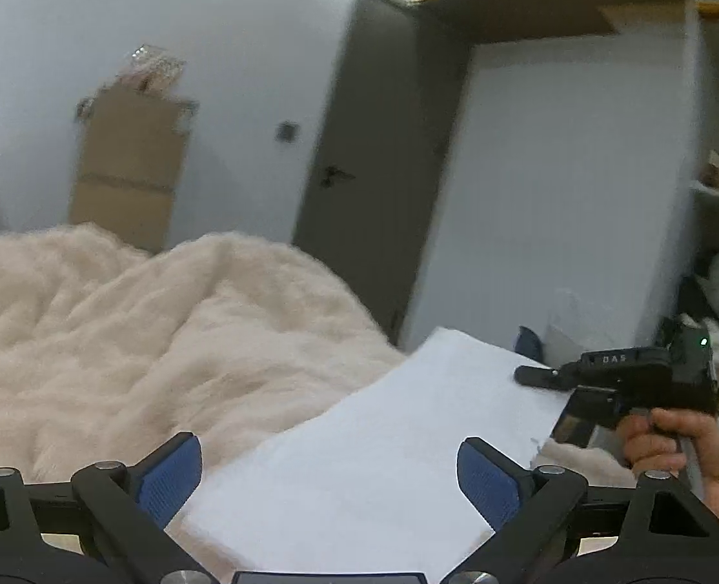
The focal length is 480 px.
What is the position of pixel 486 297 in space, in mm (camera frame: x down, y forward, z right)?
(25, 2524, 674)

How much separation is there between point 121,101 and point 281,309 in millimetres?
1204

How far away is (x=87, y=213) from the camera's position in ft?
5.28

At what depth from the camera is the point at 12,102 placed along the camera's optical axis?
5.513 feet

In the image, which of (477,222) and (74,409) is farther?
(477,222)

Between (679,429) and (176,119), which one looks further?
(176,119)

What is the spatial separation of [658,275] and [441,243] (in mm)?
1629

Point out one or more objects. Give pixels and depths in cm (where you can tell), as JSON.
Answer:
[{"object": "grey door", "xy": [366, 148], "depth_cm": 261.6}, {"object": "fluffy cream blanket", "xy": [56, 322], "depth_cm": 76.7}, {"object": "white shopping bag", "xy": [411, 419]}]

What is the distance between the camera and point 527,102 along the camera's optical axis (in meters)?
2.41

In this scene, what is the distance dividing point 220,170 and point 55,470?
2.09 meters

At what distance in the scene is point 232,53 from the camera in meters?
2.15

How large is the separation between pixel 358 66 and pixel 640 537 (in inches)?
107.36

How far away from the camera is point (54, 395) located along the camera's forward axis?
0.53m

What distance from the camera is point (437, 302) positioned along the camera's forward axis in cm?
284.4

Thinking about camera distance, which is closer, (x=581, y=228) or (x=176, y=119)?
(x=176, y=119)

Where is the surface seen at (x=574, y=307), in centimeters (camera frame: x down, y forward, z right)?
(4.9, 181.5, 86.5)

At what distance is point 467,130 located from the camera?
9.141ft

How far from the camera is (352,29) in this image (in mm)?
2393
